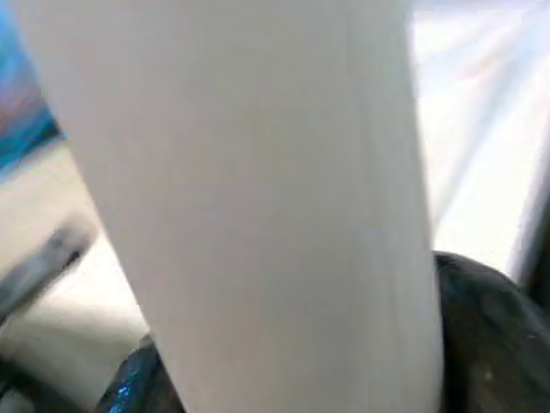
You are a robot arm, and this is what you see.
- How distant is pixel 350,398 from pixel 104,172, in centimeters?
- Approx. 3.5 centimeters.
- the depth at pixel 197,317, in centimeters?
- Approx. 5.6 centimeters.
- distance camera pixel 374,250
Report lengths in centimeters.
- Approx. 5.5 centimeters.
- Give me the direct distance from pixel 455,400 to pixel 362,332. Report lengths in centimeters.
- Approx. 2.0 centimeters.
- Find the distance between pixel 350,398 and the camera. Report lengths in centimeters.
- Approx. 5.8 centimeters.
